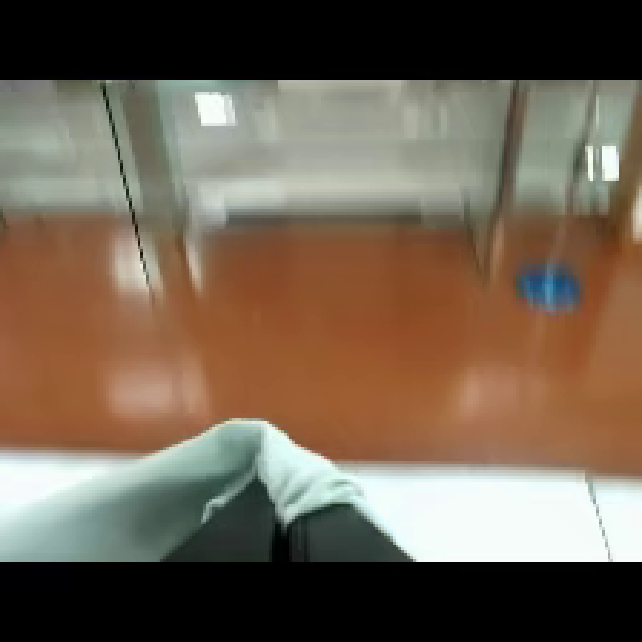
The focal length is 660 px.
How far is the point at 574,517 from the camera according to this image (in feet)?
2.708

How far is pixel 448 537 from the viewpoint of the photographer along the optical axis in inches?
31.79

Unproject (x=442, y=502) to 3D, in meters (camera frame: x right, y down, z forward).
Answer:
(0.212, 0.188, 0.848)

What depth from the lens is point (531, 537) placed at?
0.803 meters

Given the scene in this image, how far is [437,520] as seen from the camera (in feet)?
2.716

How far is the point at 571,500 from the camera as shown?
84.6 cm

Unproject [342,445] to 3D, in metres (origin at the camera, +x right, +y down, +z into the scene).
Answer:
(0.095, 0.130, 0.968)

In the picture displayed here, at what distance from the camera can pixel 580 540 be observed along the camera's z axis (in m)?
0.798

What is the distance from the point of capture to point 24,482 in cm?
93.7

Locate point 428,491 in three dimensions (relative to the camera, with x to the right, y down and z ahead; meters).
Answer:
(0.198, 0.176, 0.865)

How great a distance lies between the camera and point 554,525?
81.5 centimetres

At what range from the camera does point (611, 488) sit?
34.45 inches
